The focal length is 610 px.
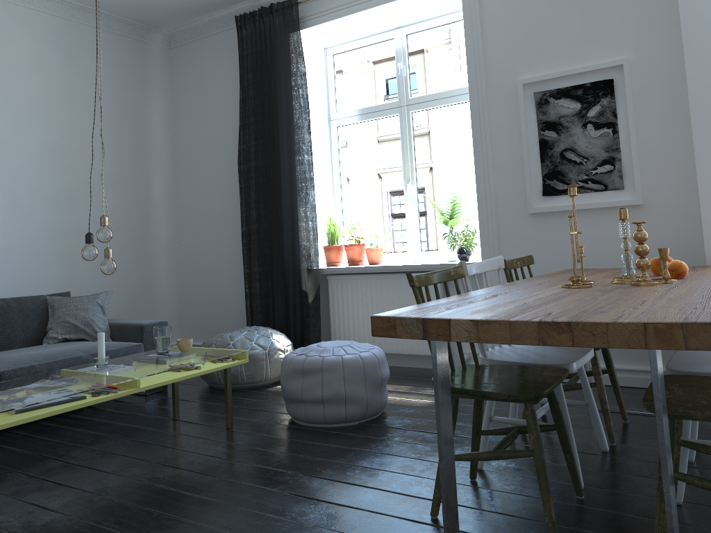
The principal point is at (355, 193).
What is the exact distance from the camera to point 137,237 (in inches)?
218

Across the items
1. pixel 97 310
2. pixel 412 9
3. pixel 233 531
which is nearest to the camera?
pixel 233 531

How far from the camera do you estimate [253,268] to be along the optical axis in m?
5.10

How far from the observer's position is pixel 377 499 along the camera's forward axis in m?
2.24

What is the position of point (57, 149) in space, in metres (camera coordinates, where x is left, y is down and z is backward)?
(2.44, -0.36, -5.00)

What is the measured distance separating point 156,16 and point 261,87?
1.27 m

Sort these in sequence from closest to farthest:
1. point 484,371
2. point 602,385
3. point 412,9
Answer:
1. point 484,371
2. point 602,385
3. point 412,9

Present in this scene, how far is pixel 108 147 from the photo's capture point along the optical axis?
17.7 feet

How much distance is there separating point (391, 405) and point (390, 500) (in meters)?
1.31

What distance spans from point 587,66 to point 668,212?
3.29 feet

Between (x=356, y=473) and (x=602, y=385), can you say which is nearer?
(x=356, y=473)

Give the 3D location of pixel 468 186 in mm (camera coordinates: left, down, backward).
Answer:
(-883, -57, -4786)

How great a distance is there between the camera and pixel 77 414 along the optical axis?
3.75m

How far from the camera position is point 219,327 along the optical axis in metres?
5.54

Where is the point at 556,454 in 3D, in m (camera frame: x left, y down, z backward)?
(-0.85, 1.10, -2.58)

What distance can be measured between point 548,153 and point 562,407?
2034 millimetres

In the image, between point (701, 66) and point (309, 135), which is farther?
point (309, 135)

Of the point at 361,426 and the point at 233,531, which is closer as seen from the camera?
the point at 233,531

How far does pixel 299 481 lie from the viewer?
8.07 feet

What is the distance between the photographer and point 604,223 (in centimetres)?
376

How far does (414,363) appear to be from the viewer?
457 cm

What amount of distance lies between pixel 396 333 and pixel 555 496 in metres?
0.98

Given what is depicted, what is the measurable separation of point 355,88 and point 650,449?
3690 mm
